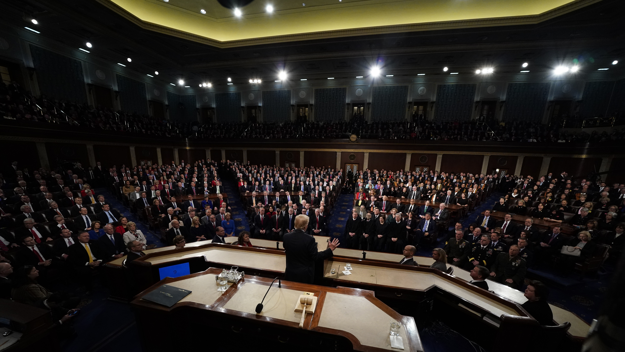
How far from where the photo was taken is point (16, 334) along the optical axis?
2.75 metres

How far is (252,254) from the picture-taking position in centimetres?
431

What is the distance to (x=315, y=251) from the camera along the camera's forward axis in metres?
3.25

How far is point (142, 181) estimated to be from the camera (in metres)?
11.8

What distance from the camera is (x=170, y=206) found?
8641 millimetres

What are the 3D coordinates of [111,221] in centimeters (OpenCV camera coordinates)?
(-673, 153, 738)

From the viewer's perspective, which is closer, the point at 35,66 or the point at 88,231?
the point at 88,231

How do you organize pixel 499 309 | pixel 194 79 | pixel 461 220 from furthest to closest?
pixel 194 79, pixel 461 220, pixel 499 309

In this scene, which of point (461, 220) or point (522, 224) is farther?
point (461, 220)

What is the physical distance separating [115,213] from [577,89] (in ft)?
98.8

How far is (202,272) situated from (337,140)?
16269 millimetres

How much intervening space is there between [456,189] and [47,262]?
14702 millimetres

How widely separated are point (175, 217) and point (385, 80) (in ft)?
65.7

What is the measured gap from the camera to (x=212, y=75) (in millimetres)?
20953

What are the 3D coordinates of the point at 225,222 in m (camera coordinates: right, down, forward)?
(-2.77, 1.48, 7.00)

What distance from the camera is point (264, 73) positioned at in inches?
785

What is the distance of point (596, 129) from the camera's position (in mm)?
15297

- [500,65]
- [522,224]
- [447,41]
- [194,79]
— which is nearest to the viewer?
[522,224]

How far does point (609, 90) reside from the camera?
16.4 m

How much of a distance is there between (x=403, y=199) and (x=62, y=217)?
1223 centimetres

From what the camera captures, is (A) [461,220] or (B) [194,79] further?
(B) [194,79]

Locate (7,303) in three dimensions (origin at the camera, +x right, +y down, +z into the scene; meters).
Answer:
(-4.22, 1.76, 3.05)

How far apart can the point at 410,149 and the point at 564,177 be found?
9017 mm
